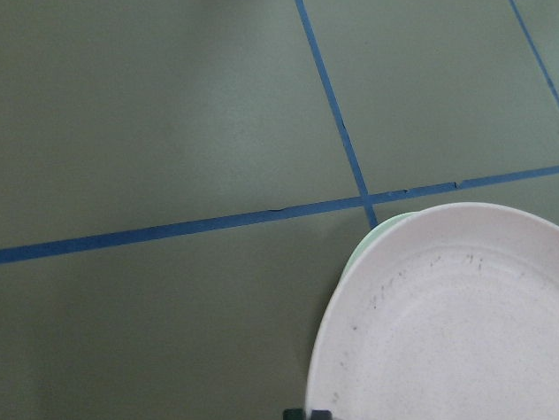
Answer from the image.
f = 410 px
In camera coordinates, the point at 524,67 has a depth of 585 millimeters.
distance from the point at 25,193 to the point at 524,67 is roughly 635 millimeters
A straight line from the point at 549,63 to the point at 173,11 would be 555 millimeters long.
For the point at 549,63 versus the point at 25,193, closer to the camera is the point at 25,193.
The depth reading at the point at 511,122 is 531 millimeters.
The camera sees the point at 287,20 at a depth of 437 millimeters.
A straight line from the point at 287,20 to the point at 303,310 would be 300 millimeters long.
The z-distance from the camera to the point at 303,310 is 341 millimeters.
